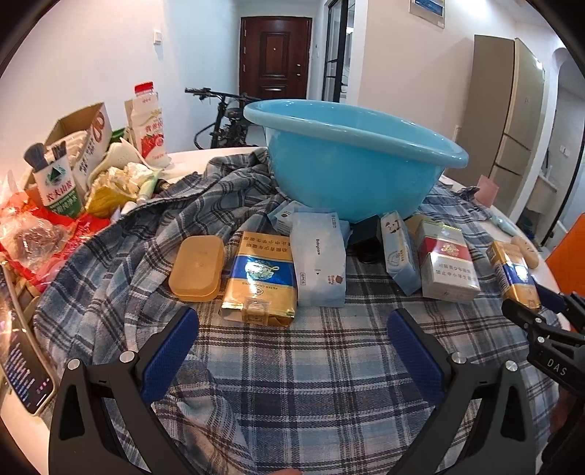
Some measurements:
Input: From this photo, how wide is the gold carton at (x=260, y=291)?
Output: 5.2 centimetres
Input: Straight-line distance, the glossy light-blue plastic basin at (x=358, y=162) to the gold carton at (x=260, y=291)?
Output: 13.6 centimetres
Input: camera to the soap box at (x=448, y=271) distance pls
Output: 16.1 centimetres
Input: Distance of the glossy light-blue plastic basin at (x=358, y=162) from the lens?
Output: 18.1 centimetres
